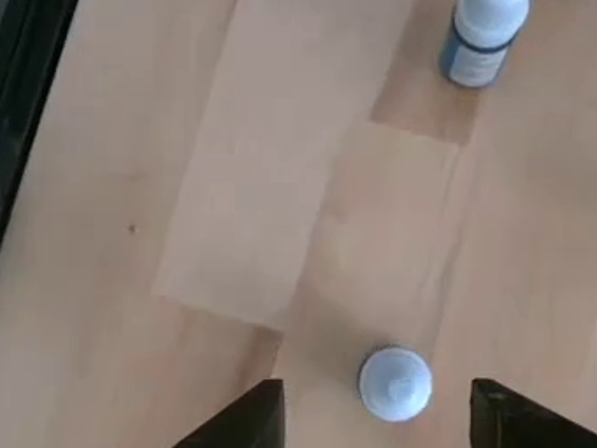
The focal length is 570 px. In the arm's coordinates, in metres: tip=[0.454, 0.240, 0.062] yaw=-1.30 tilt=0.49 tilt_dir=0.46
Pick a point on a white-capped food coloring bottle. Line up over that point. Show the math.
White-capped food coloring bottle: at (394, 382)
Going straight down, the gripper lands at: (383, 396)
Gap right in the picture ~ 0.003 m
Gap up in the picture ~ 0.003 m
Picture right, in the arm's axes = (cos(yaw), sin(yaw)) = (cos(-1.30), sin(-1.30)) = (0.267, -0.964)
Picture up, in the arm's axes = (-sin(yaw), cos(yaw)) = (0.964, 0.267)
Move = gap right * picture right + gap up * picture up = 0.003 * (0.267, -0.964) + 0.003 * (0.964, 0.267) = (0.004, -0.002) m
Goal = tip + move = (0.454, 0.240) + (0.004, -0.002) = (0.458, 0.238) m
Length of the move = sqrt(0.004**2 + (-0.002)**2) = 0.004 m
Lined up before moving (within 0.02 m)? 0.004 < 0.02, so yes
